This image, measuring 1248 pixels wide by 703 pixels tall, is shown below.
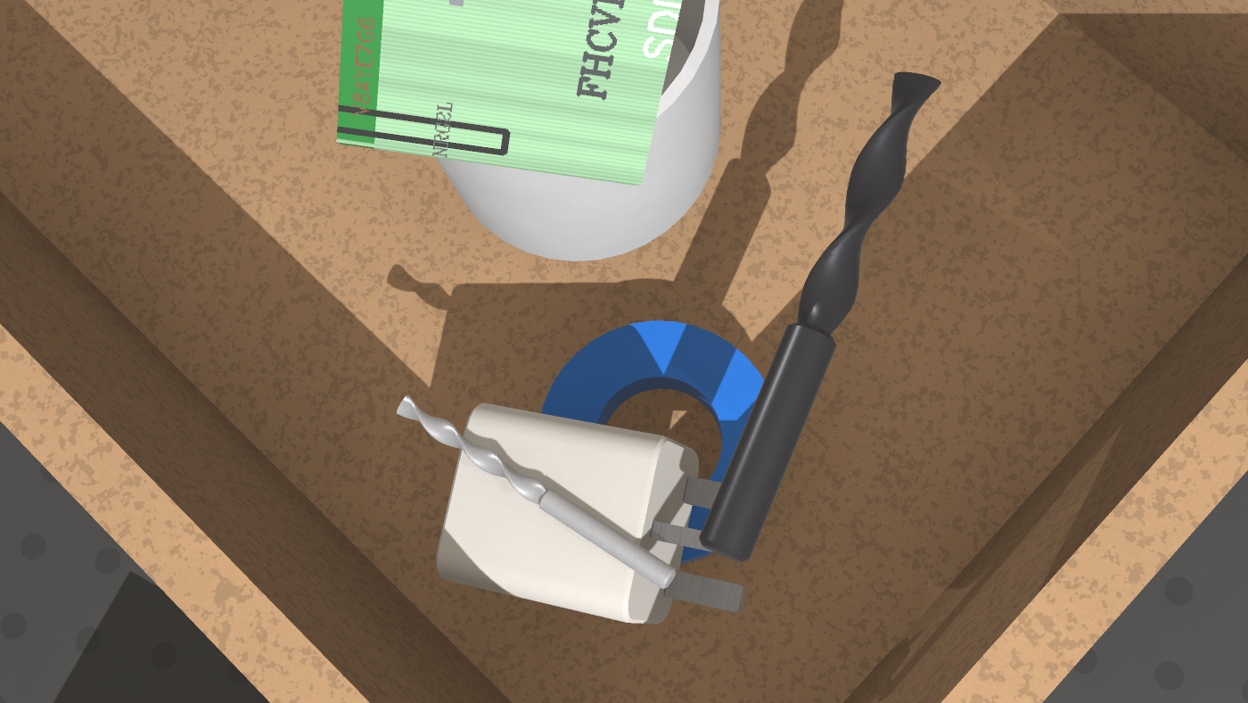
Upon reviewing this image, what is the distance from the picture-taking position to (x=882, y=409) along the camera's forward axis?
14.31 inches

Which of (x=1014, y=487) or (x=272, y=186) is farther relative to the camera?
(x=272, y=186)

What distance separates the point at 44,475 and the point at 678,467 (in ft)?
0.597

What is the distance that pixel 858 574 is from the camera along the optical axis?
1.168 ft

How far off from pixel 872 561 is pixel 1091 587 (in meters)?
0.120

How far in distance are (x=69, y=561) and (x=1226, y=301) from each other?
303 millimetres

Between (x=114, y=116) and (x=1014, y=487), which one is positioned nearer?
(x=1014, y=487)

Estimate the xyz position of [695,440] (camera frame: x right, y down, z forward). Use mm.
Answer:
(19, 23, 365)

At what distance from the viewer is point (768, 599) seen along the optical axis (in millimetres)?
357

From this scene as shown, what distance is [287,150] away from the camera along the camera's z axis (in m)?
0.388

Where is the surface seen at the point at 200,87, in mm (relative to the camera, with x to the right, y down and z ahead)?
(-120, -75, 394)

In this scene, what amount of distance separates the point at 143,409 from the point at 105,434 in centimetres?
4.4

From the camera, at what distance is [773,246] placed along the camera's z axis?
37.4cm

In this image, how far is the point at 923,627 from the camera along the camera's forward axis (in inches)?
13.04

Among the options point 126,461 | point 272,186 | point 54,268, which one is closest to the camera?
point 126,461

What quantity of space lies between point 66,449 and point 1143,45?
0.278 m

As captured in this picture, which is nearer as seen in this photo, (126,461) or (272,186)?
(126,461)

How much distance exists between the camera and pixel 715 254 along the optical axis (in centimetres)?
37.4

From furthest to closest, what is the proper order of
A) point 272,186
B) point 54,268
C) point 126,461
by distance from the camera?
1. point 272,186
2. point 54,268
3. point 126,461

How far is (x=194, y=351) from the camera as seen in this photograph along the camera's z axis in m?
0.380

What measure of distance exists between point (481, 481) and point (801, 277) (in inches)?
4.34

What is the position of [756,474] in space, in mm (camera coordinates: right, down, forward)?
(28, 26, 290)

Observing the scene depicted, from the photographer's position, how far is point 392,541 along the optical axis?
1.201 feet
